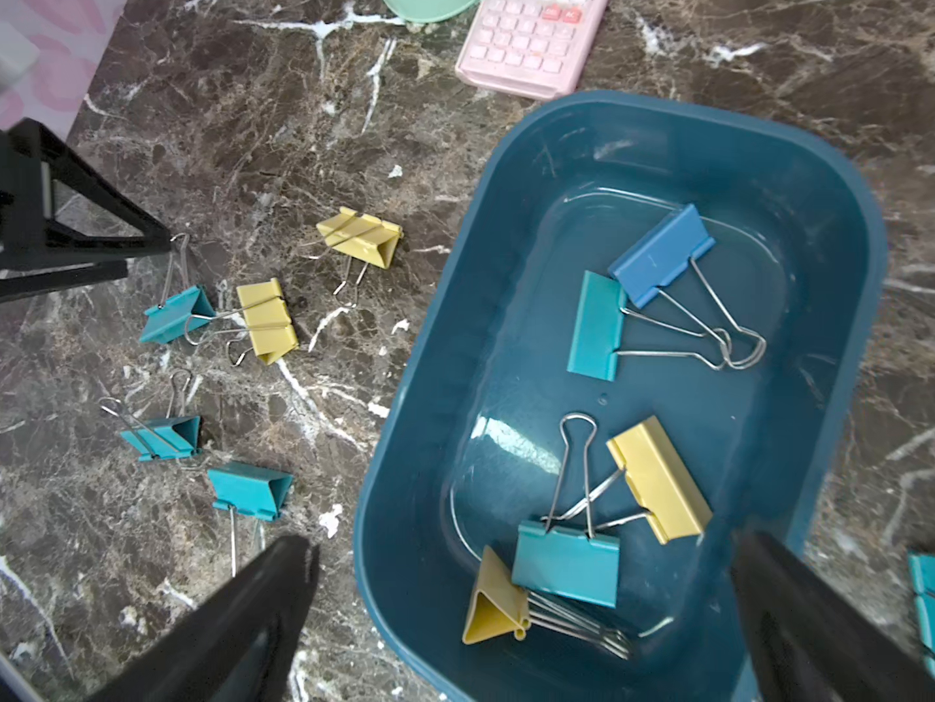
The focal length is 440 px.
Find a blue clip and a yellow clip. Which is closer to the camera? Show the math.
Blue clip: pixel (248, 487), depth ~ 27.8 cm
Yellow clip: pixel (662, 485), depth ~ 21.0 cm
Depths: 21.0 < 27.8
Closer: yellow clip
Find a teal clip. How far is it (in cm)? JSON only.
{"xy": [567, 561], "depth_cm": 21.7}
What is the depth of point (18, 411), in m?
0.374
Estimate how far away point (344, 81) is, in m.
0.334
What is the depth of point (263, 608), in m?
0.079
